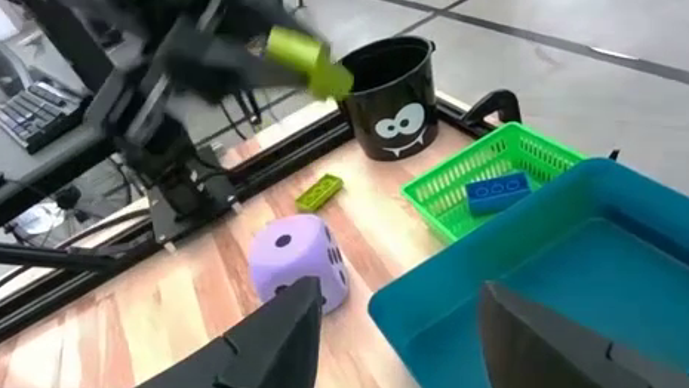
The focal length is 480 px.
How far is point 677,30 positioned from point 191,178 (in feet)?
8.08

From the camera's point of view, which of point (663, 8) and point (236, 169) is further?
point (663, 8)

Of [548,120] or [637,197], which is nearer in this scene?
[637,197]

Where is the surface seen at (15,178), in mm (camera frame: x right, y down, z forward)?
(-619, -29, 915)

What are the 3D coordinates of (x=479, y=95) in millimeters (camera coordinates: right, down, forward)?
(666, -485, 2382)

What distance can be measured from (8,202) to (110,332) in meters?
0.48

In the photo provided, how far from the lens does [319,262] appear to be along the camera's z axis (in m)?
0.45

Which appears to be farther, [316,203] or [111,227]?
[111,227]

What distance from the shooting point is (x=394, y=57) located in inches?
26.71

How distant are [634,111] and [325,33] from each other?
2429 millimetres

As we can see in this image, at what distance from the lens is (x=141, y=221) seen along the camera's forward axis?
2.403 ft

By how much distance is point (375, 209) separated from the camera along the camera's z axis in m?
0.59

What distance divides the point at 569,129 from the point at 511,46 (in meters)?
0.88

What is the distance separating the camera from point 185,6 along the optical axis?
28.6 centimetres

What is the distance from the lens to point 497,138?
1.720 feet

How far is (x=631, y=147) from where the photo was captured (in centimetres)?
176.0

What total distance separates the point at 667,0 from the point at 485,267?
108.12 inches

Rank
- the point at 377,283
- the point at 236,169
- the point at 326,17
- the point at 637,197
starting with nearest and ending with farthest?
1. the point at 637,197
2. the point at 377,283
3. the point at 236,169
4. the point at 326,17

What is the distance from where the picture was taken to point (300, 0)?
4.66 meters

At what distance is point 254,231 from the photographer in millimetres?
643

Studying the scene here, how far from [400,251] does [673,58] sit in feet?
7.12

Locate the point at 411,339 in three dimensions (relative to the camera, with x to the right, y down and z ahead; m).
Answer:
(0.060, 0.131, 0.427)

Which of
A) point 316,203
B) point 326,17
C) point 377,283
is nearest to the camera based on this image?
point 377,283
